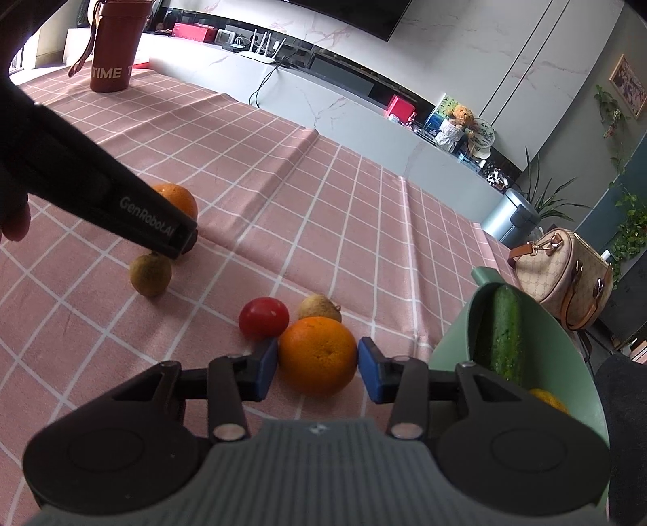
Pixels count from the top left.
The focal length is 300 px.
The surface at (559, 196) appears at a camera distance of 1602 millimetres.
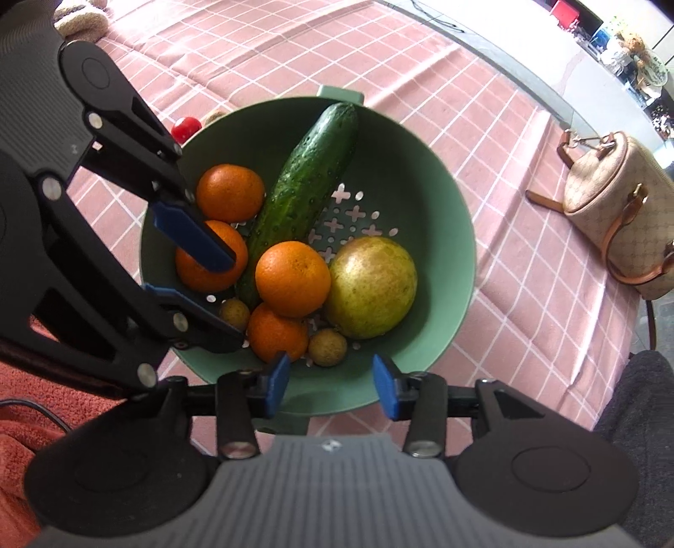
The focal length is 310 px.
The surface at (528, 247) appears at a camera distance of 272 millimetres.
